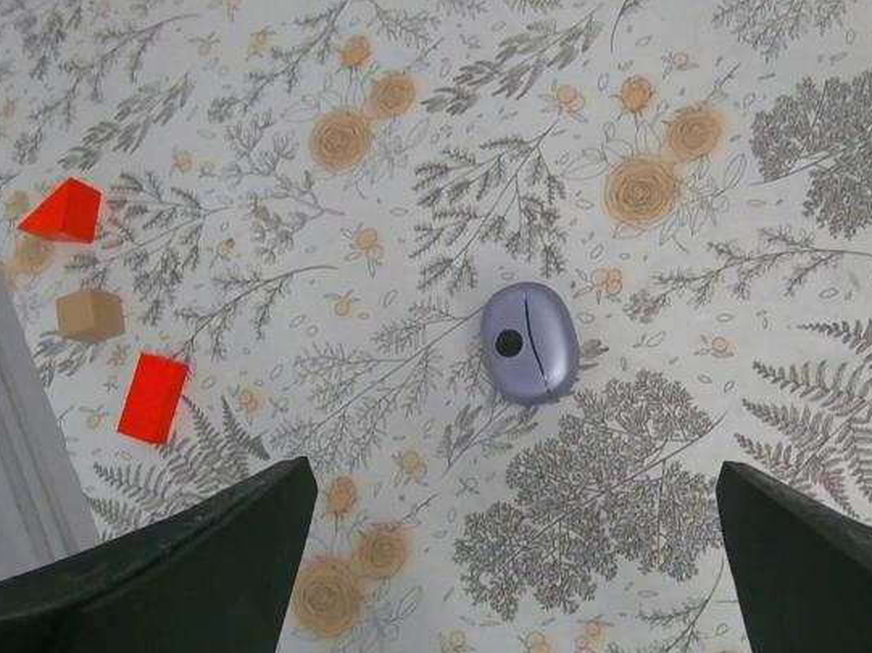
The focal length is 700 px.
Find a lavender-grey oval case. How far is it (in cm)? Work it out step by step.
Position in the image: (531, 358)
Edges: (530, 282), (530, 403)
Size in the image = 403 - 282 = 121 px
True size ~ 6.1 cm
Distance from the camera = focal length * true size / size in the image = 700 * 6.1 / 121 = 35.3 cm
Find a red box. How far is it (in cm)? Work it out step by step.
Position in the image: (160, 373)
Edges: (140, 438), (166, 358)
Size in the image = sqrt((166 - 140)**2 + (438 - 358)**2) = 84 px
True size ~ 4.9 cm
Distance from the camera = focal length * true size / size in the image = 700 * 4.9 / 84 = 40.8 cm
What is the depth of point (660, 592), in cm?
34.6
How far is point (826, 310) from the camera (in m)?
0.345
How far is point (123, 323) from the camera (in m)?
0.429
